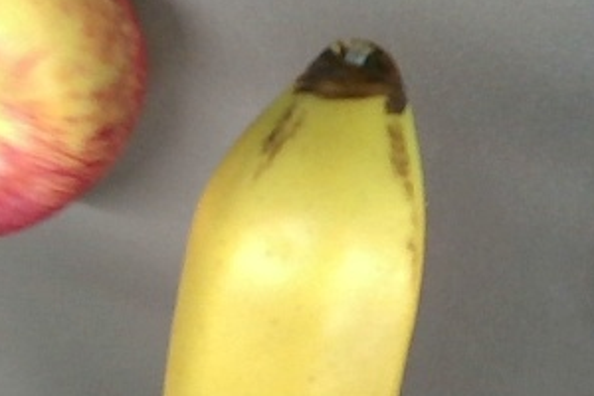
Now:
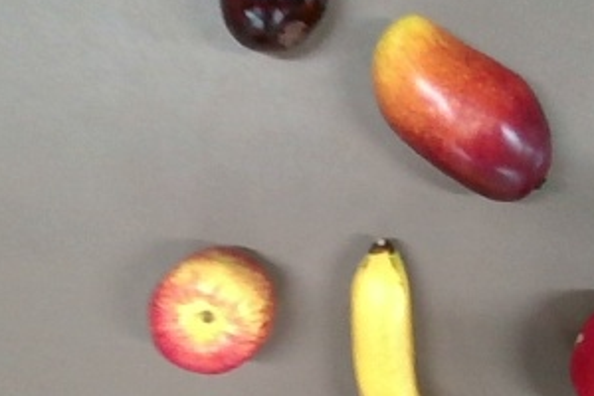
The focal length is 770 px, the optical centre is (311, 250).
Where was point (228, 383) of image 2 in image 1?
[33, 243]
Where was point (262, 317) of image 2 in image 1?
[100, 112]
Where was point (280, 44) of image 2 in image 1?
out of view
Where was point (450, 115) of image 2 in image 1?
out of view
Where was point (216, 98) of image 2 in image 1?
out of view
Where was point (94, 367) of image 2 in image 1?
out of view
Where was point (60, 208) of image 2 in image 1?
out of view
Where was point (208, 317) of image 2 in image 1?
out of view
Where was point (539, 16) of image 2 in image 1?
out of view
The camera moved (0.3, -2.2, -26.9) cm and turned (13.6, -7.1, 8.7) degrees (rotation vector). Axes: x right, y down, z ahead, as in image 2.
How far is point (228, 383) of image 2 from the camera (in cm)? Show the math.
Match in image 1: (33, 243)
Lens distortion: small
Corrected for the turn = (33, 243) rotated by (-13.6, 7.1, -8.7) degrees = (146, 461)
Disparity in x = 146 - 228 = -82 px
Pixels from centre = 146 - 311 = -165 px
Depth = (focal length · move right - pixels from centre · move ahead) / disparity = (770 · 0.3 - (-165) · (-26.9)) / (-82) = (231 - 4438.5) / (-82) = -4207.5 / (-82) = 51.3 cm
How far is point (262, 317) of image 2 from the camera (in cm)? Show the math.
Match in image 1: (100, 112)
Lens distortion: small
Corrected for the turn = (100, 112) rotated by (-13.6, 7.1, -8.7) degrees = (197, 322)
Disparity in x = 197 - 262 = -65 px
Pixels from centre = 197 - 311 = -114 px
Depth = (focal length · move right - pixels from centre · move ahead) / disparity = (770 · 0.3 - (-114) · (-26.9)) / (-65) = (231 - 3066.6) / (-65) = -2835.6 / (-65) = 43.6 cm
